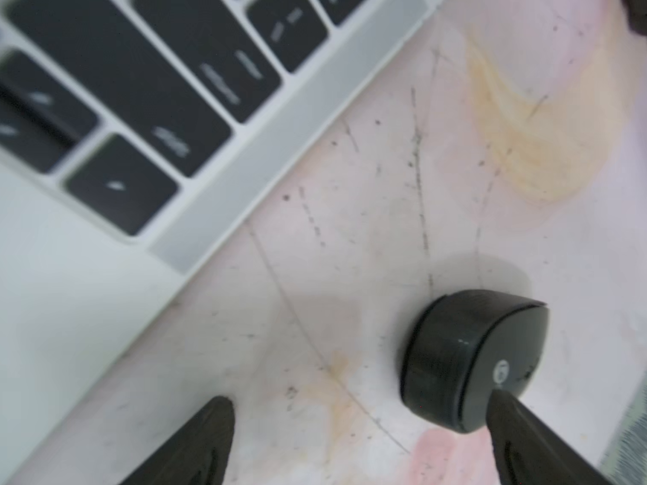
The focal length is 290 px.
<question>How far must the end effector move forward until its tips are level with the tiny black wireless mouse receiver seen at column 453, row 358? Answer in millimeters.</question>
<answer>Roughly 20 mm</answer>
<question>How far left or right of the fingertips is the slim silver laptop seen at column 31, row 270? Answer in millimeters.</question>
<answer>72 mm left</answer>
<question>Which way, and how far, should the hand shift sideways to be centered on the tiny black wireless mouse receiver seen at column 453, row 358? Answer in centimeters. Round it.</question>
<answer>4 cm right</answer>
